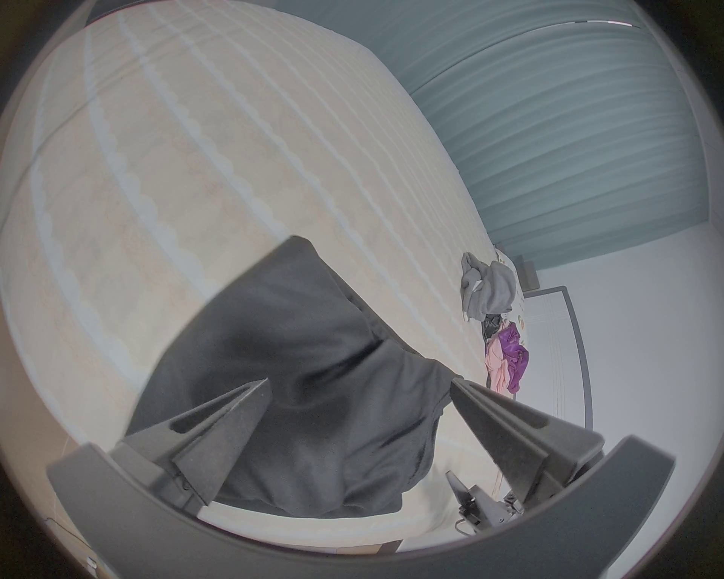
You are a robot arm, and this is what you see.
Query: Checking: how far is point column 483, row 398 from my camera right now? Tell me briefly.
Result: The depth of point column 483, row 398 is 0.067 m.
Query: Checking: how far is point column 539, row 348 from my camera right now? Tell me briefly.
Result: The depth of point column 539, row 348 is 0.904 m.
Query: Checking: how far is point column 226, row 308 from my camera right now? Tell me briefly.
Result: The depth of point column 226, row 308 is 0.116 m.
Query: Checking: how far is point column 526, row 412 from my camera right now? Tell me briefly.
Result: The depth of point column 526, row 412 is 0.048 m.
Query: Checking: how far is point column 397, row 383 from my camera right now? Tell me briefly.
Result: The depth of point column 397, row 383 is 0.208 m.
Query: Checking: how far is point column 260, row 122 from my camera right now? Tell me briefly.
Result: The depth of point column 260, row 122 is 0.163 m.
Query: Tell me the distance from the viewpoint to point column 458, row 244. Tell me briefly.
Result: Measured from the camera, point column 458, row 244 is 0.527 m away.
